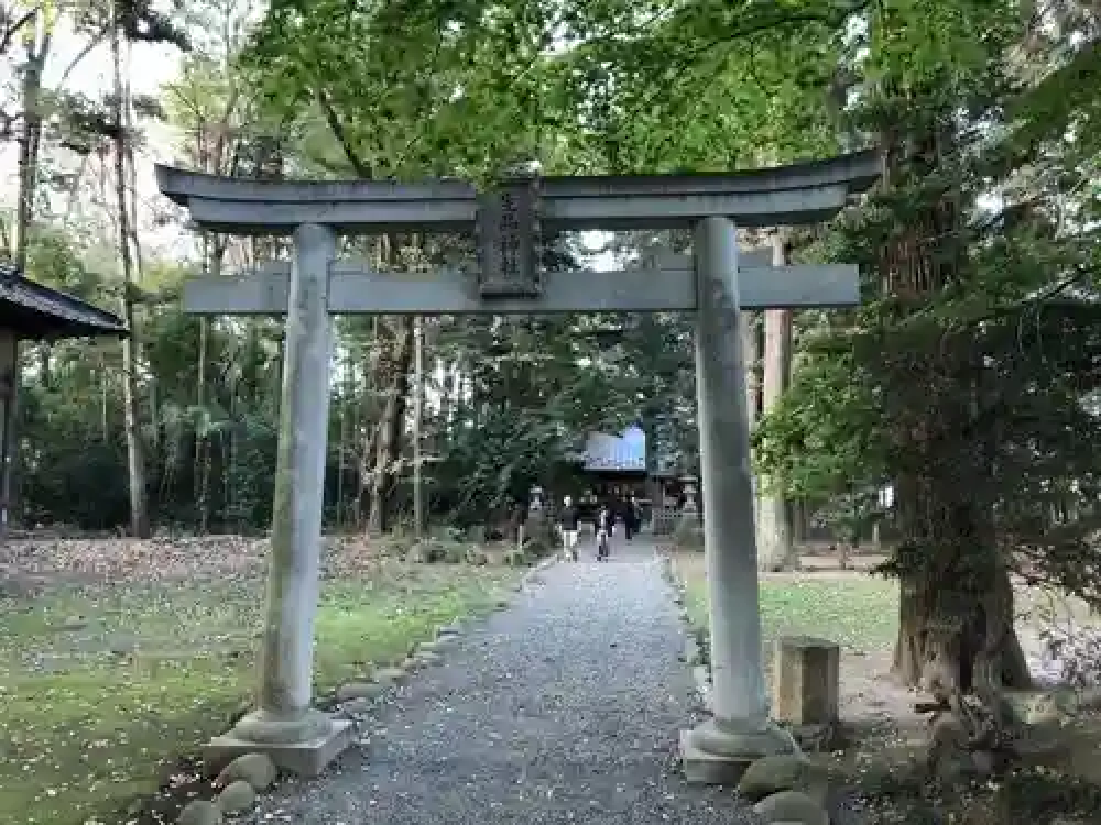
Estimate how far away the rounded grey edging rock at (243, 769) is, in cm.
604.7
